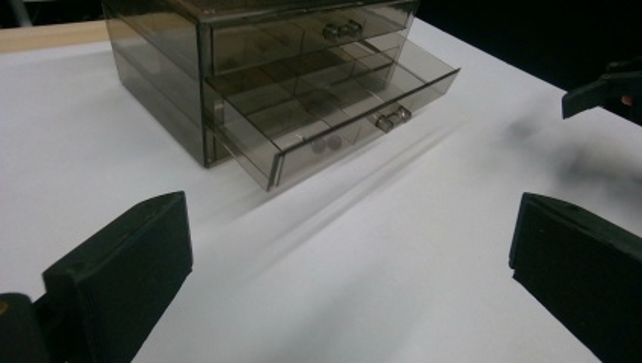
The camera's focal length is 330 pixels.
Between pixel (179, 64) and pixel (168, 152), which is further from where the shot was taken? Answer in JSON. -> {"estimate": "pixel (168, 152)"}
If you measured straight from pixel (488, 61) to the top drawer @ (303, 34) with a ruler, what would you get, in cm? Answer in JSON. -> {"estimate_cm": 39}
